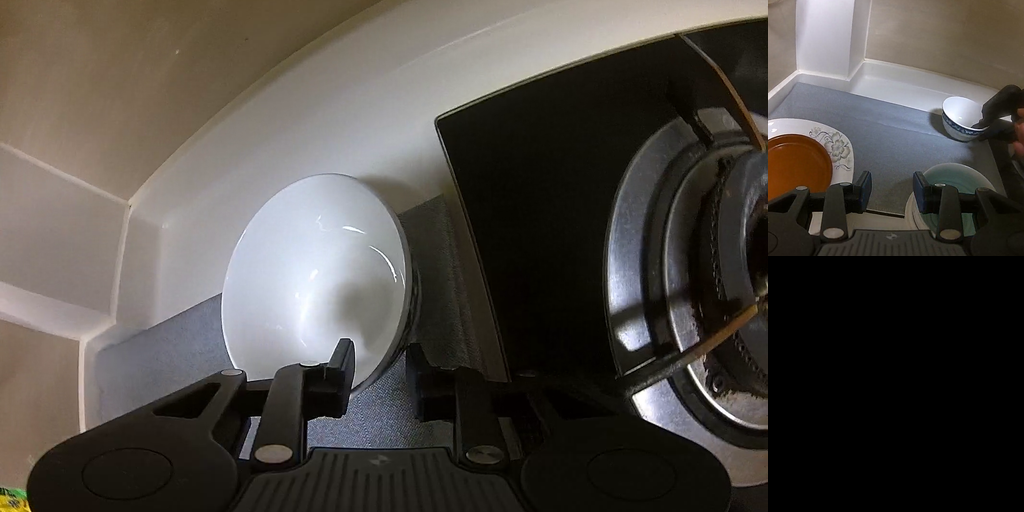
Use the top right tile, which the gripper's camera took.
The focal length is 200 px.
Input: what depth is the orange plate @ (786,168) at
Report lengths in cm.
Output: 28.6 cm
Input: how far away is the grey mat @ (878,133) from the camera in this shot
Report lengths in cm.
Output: 41.1 cm
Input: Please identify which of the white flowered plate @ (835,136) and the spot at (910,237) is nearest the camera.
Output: the spot at (910,237)
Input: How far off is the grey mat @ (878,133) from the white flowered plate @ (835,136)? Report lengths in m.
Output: 0.103 m
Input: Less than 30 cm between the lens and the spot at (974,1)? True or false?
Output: false
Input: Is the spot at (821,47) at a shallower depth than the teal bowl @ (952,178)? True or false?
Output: false
